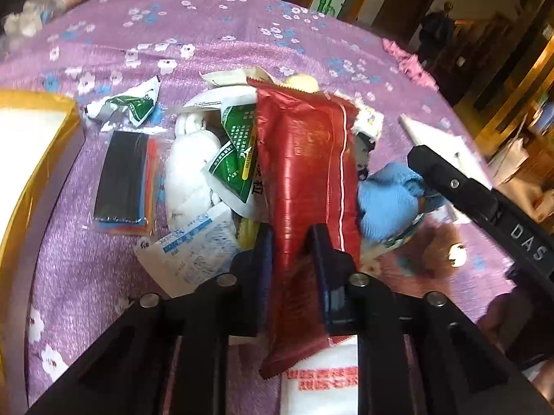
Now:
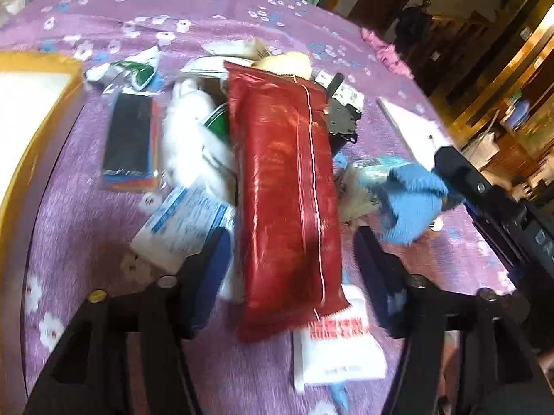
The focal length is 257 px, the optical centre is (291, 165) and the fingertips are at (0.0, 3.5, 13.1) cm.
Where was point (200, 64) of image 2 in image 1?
[204, 97]
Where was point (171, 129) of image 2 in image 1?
[175, 167]
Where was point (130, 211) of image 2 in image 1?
[125, 254]
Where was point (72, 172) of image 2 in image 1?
[70, 213]
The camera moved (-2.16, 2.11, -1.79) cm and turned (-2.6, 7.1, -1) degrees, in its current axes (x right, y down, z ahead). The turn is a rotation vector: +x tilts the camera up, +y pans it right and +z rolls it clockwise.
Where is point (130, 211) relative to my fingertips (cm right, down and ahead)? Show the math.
Same point in image 1: (125, 254)
Lens distortion: too large to triangulate
Depth by eye ≈ 14.1 cm
Right of the camera ≈ -10.5 cm
Down from the camera ≈ 3.0 cm
Offset = (right, down, depth) - fingertips = (-10.5, 3.0, 14.1) - (0.0, 3.5, 13.1) = (-10.5, -0.5, 1.0) cm
If I closed now, would that point be between the fingertips? no
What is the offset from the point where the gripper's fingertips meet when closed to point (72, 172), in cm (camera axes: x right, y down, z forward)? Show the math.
Same point in image 1: (70, 213)
Lens distortion: too large to triangulate
Depth by eye ≈ 13.1 cm
Right of the camera ≈ -15.5 cm
Down from the camera ≈ 0.5 cm
Offset = (right, down, depth) - fingertips = (-15.5, 0.5, 13.1) - (0.0, 3.5, 13.1) = (-15.5, -3.0, 0.0) cm
If I closed now, would that point be between the fingertips? no
